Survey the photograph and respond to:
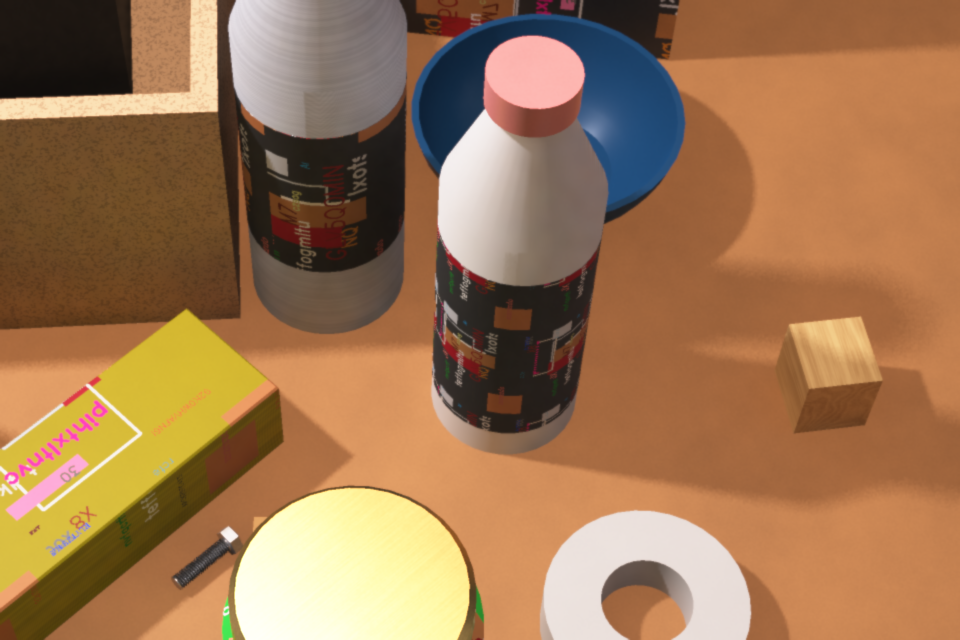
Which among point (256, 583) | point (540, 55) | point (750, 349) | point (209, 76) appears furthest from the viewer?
point (750, 349)

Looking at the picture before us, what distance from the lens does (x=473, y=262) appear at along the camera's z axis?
0.587 meters

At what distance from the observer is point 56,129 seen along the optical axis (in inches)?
23.96

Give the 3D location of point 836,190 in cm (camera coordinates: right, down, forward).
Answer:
(14.9, -5.4, 75.7)

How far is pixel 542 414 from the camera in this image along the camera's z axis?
65.8cm

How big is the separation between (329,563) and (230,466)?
17.4 centimetres

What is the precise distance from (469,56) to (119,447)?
0.232 metres

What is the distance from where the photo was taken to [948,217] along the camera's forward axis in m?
0.751

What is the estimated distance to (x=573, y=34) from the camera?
757 mm

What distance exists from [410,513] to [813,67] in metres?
0.382

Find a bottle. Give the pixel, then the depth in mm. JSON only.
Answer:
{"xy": [517, 254], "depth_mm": 575}

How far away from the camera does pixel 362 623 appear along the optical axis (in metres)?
0.475

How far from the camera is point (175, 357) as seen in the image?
2.127 feet

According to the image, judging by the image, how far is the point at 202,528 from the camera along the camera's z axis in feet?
2.138

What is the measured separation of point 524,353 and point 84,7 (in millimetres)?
236

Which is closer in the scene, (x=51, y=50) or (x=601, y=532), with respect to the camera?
(x=601, y=532)

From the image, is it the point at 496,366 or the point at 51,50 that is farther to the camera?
the point at 51,50

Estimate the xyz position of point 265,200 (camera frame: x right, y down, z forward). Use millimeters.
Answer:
(-77, -43, 648)
